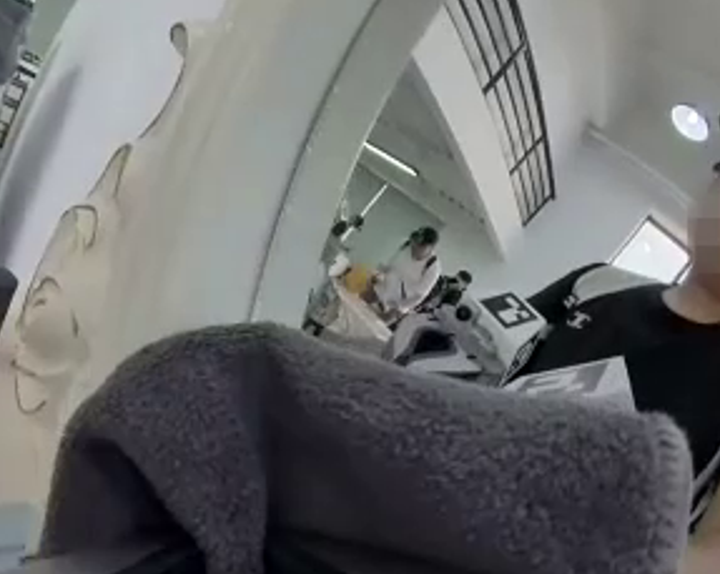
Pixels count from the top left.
- depth at the spot at [410, 36]: 16.1 cm
- proximity winner the spot at [76, 229] vs the spot at [470, 505]: The spot at [470, 505]
- nearer of the spot at [405, 462] and the spot at [395, 61]: The spot at [405, 462]
- the spot at [131, 527] depth value: 7.5 cm
- Euclidean the spot at [136, 154]–the spot at [470, 505]: 18.5 cm
